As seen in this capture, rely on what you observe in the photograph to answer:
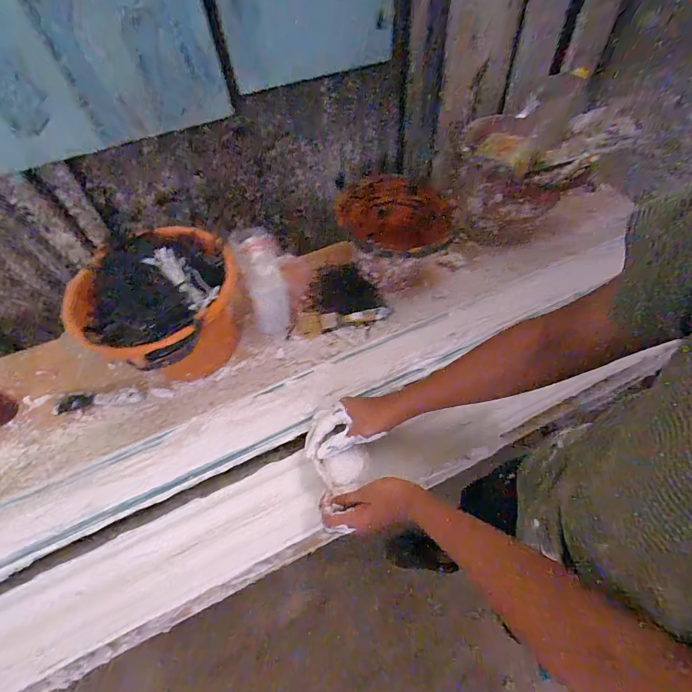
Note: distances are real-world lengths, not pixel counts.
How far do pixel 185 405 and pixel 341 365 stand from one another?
318mm

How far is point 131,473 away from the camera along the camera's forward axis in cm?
57.1

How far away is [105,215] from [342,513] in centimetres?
107.5

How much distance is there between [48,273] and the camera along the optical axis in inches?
44.49

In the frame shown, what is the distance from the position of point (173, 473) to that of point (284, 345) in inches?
12.49

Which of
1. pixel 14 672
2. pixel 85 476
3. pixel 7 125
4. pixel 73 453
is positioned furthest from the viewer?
pixel 7 125

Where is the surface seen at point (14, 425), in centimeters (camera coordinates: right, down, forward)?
(-63.8, 15.3, 67.9)

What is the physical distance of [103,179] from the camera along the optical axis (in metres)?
0.920

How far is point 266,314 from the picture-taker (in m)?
0.772

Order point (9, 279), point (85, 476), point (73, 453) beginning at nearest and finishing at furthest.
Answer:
point (85, 476) → point (73, 453) → point (9, 279)

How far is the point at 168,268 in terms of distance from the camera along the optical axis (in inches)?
24.75

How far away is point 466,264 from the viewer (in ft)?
2.833

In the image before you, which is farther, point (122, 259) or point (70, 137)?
point (70, 137)

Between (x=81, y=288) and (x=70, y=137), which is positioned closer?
(x=81, y=288)

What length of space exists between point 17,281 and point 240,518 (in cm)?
115.4

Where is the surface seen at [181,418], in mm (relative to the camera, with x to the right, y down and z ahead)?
(-319, 140, 684)

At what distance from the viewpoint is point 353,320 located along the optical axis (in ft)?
2.537

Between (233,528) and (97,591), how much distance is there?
19.2 cm

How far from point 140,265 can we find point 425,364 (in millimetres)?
539

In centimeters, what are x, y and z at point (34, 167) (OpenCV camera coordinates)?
(-77.1, -44.3, 87.2)

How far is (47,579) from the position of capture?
19.83 inches

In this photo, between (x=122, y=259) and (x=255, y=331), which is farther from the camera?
(x=255, y=331)

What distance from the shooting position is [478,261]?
0.871 meters
